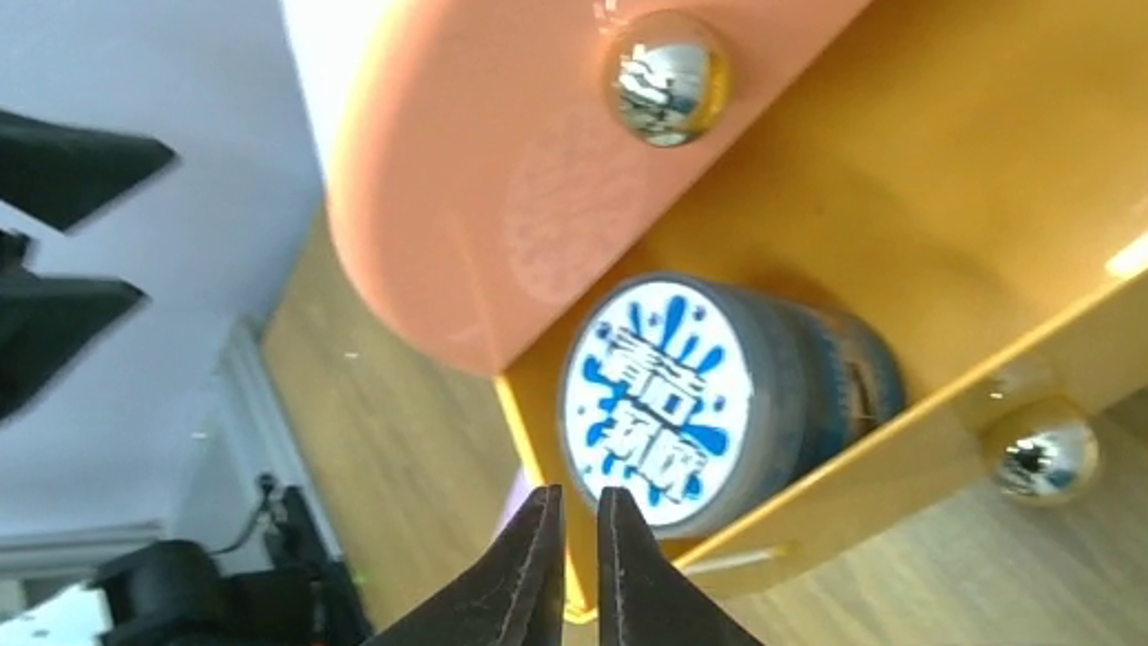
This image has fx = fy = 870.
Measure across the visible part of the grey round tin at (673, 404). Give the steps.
Actual span ≈ 8.0 cm
Edges: (570, 471), (818, 312)
Span in pixels = √((818 - 570)² + (471 - 312)²) = 295 px
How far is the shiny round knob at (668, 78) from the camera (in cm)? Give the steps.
Actual span ≈ 2.3 cm
Edges: (668, 12), (668, 147)
Span in pixels = 147 - 12 = 135 px
Distance from the camera = focal length · actual span / span in pixels = 870 · 2.3 / 135 = 14.8 cm
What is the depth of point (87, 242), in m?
0.68
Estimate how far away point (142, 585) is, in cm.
56.6
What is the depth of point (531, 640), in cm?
9.2
